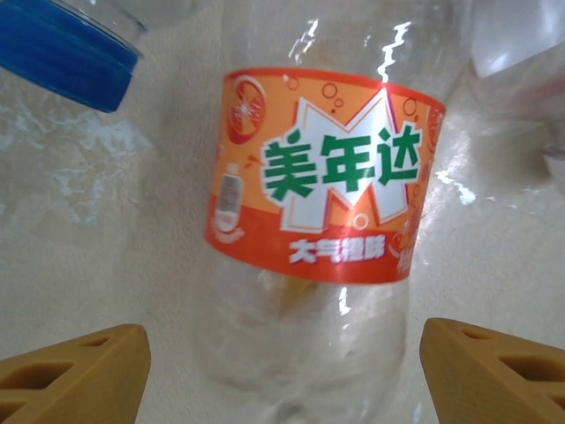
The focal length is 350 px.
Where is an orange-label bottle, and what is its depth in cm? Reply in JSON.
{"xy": [324, 159], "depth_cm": 6.9}
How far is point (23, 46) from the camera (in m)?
0.078
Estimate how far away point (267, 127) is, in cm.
7.3
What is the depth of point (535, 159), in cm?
13.2
